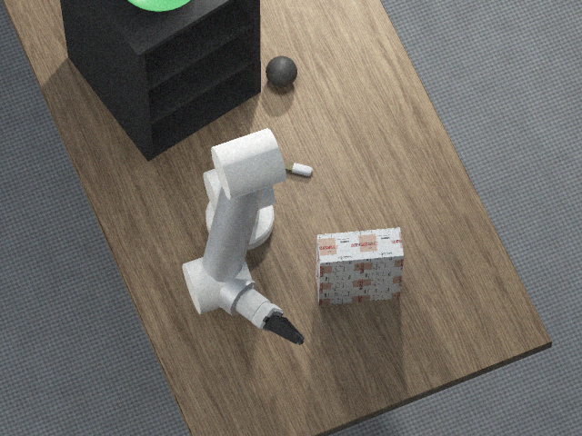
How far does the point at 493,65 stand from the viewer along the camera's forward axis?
263.08 inches

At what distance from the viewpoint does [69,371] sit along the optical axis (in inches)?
249.19

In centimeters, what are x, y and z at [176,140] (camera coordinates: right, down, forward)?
(-23.8, -16.2, 565.9)

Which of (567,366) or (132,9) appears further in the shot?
(567,366)

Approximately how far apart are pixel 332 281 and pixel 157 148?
1.673 ft

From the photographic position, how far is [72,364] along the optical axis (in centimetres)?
633.7

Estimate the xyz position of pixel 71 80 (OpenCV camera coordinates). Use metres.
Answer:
(-0.464, -0.291, 5.735)

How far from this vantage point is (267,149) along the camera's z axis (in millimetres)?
5186

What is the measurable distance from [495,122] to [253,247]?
48.69 inches

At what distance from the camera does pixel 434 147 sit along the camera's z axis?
5.672 m

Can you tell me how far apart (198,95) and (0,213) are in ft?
3.623

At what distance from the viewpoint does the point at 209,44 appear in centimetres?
541.7

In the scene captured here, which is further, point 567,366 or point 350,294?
point 567,366

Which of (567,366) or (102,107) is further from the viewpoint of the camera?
(567,366)

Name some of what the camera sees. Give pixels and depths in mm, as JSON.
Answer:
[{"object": "box", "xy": [359, 266], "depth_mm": 5360}, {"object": "ball", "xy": [281, 71], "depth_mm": 5675}]

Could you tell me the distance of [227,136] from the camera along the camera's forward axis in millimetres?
5680

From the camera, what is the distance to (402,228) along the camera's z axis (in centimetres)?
559.2

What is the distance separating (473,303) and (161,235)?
655 mm
